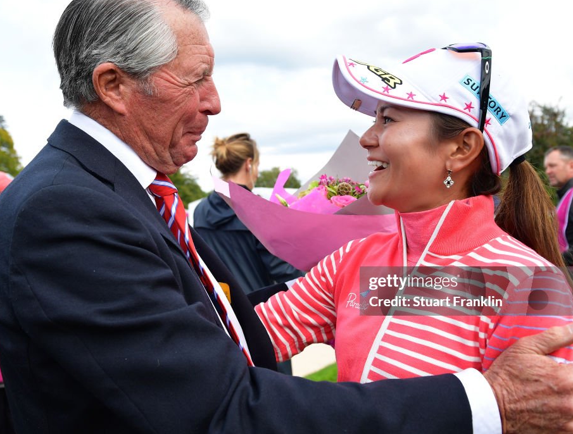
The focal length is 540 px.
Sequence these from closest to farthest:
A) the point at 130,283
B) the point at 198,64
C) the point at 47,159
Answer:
the point at 130,283
the point at 47,159
the point at 198,64

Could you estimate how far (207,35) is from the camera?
6.27ft

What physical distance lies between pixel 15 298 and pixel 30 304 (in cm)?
7

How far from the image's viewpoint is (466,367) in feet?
5.00

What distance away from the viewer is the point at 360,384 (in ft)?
4.61

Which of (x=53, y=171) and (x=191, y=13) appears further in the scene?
(x=191, y=13)

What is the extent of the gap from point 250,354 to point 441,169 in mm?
916

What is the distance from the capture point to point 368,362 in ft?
5.59

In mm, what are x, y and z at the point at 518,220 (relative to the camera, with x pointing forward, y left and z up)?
(1924, -828, -12)

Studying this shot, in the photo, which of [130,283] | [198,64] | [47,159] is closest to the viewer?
[130,283]

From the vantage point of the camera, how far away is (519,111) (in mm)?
1811

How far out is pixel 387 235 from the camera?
208 centimetres

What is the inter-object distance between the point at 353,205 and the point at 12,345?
4.52ft

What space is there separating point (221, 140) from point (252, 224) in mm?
2628

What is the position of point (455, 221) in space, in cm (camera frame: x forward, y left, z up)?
(173, -54, -1)

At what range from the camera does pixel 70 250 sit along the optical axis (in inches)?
51.0

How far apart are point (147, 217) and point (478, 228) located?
40.2 inches

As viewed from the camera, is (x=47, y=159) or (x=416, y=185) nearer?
(x=47, y=159)

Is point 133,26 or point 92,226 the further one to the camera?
point 133,26

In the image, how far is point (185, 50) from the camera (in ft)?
5.95

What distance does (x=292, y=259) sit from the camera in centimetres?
248

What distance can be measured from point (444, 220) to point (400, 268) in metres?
0.23

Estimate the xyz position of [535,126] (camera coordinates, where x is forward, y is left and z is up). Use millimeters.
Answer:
(18305, -8485, 3076)
